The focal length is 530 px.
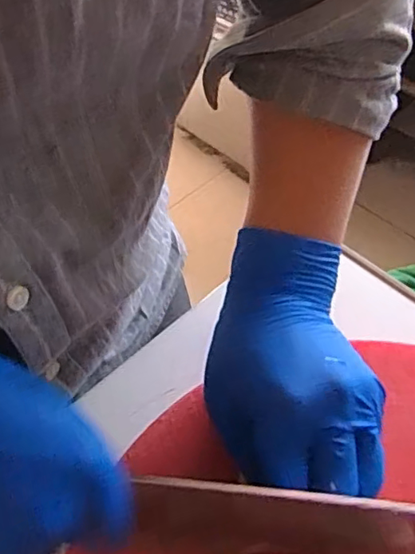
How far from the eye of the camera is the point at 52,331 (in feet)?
0.86

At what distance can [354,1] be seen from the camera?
27.0 cm

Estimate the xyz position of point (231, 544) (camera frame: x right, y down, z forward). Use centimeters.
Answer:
(1.1, 15.0, 32.6)

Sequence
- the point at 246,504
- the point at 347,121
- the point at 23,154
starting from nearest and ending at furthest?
the point at 23,154, the point at 347,121, the point at 246,504

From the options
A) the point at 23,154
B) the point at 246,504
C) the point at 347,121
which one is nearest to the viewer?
the point at 23,154

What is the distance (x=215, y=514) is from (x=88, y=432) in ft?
0.43

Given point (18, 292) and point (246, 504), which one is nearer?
point (18, 292)

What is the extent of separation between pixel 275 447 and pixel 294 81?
0.643 feet

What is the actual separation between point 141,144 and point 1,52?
4.36 inches

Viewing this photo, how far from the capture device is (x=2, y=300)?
0.23 m

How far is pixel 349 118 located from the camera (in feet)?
0.98

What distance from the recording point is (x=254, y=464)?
285mm

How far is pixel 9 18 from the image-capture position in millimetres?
151

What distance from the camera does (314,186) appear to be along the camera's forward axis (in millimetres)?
317

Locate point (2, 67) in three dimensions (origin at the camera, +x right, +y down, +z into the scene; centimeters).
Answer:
(-7.0, -7.2, 16.7)

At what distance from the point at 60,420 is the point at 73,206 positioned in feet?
0.32

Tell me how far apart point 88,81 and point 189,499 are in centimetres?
25.2

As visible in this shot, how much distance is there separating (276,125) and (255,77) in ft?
0.10

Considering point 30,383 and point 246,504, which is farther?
point 246,504

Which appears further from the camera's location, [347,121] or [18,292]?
[347,121]

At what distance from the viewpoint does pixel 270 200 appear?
327 mm

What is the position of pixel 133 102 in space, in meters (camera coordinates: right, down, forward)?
(-0.036, -0.086, 0.247)

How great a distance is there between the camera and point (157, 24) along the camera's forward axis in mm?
200
